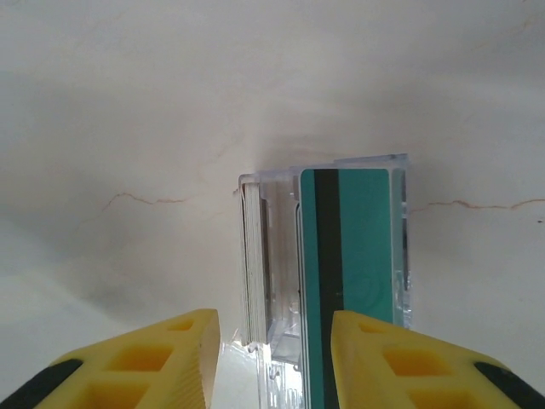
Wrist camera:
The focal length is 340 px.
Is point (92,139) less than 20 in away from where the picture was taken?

Yep.

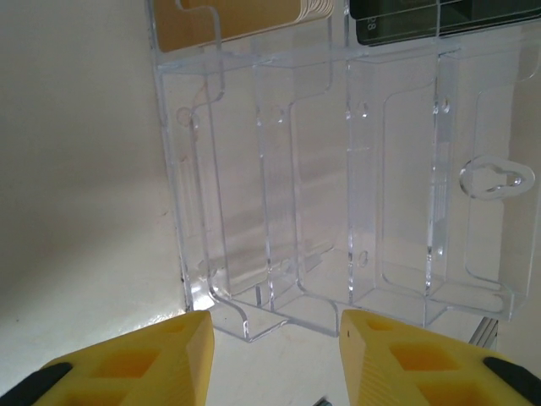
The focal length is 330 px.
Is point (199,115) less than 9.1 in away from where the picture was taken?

Yep.

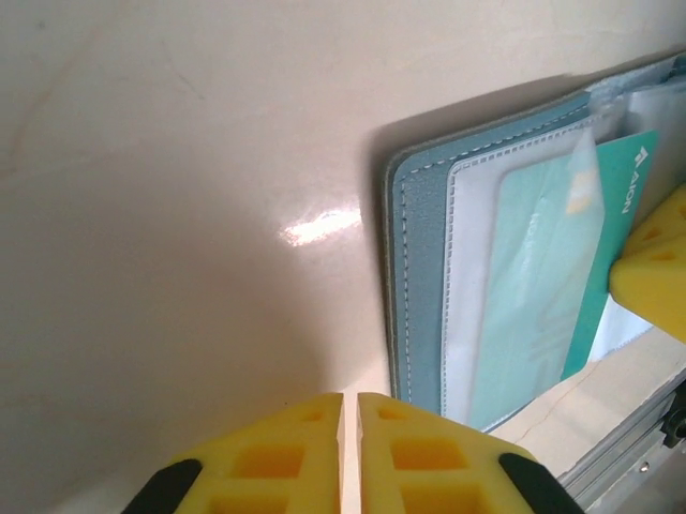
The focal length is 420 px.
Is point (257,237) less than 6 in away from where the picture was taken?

Yep.

